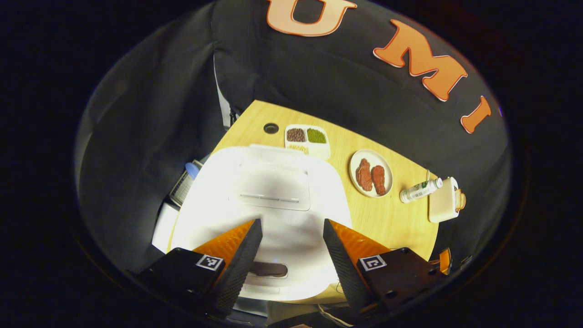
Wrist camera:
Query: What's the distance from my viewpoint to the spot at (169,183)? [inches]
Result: 29.6
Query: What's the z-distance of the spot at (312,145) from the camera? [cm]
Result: 53.4
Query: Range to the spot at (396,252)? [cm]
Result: 6.6
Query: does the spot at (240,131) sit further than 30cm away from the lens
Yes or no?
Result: yes
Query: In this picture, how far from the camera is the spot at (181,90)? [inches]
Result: 19.0
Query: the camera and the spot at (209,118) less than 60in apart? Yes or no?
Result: yes
